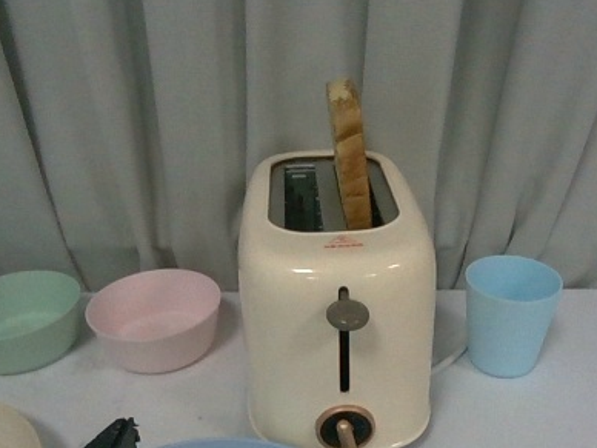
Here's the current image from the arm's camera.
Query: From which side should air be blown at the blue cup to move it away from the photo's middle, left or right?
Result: left
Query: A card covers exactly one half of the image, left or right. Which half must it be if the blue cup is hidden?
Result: right
